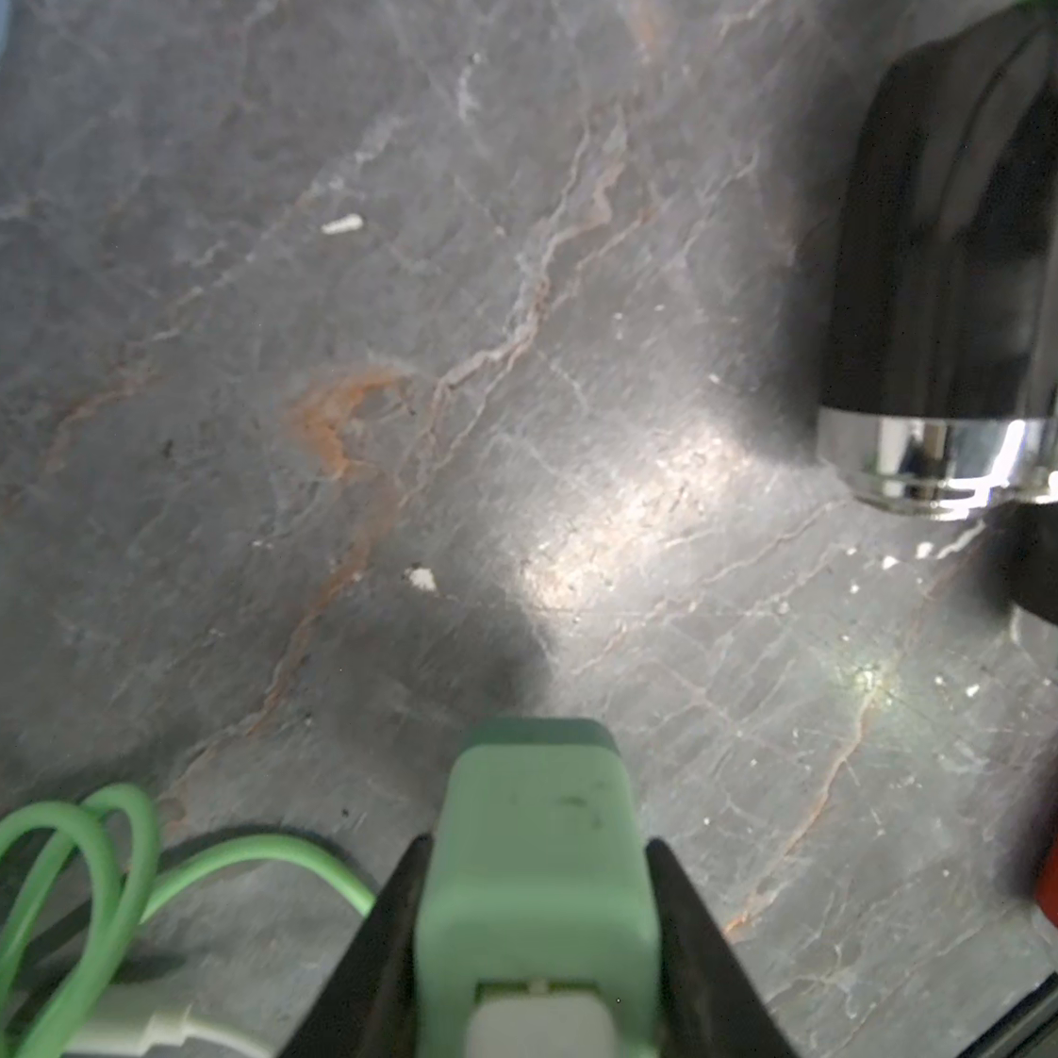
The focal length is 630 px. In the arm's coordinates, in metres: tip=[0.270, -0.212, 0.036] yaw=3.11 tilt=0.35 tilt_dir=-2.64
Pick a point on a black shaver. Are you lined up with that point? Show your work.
Black shaver: at (1022, 264)
Spot straight below the gripper: (498, 737)
Error right in the image ≈ 0.068 m
Error up in the image ≈ 0.080 m
Image right, in the arm's axes = (cos(yaw), sin(yaw)) = (cos(3.11), sin(3.11)) = (-1.000, 0.032)
Image up, in the arm's axes = (-sin(yaw), cos(yaw)) = (-0.032, -1.000)
Move = error right × image right + error up × image up = 0.068 × (-1.000, 0.032) + 0.080 × (-0.032, -1.000) = (-0.071, -0.078) m
Goal = tip + move = (0.270, -0.212) + (-0.071, -0.078) = (0.199, -0.290) m
Length of the move = √((-0.071)² + (-0.078)²) = 0.105 m
Lined up (within 0.02 m)? 0.105 ≥ 0.02, so no
